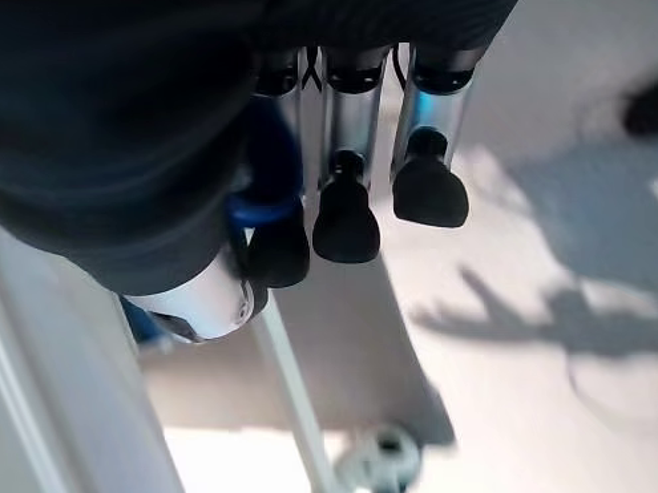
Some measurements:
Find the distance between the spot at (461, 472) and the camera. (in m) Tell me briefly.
Seen from the camera, the spot at (461, 472) lies at a depth of 0.662 m.
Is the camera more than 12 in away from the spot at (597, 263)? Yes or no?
Yes
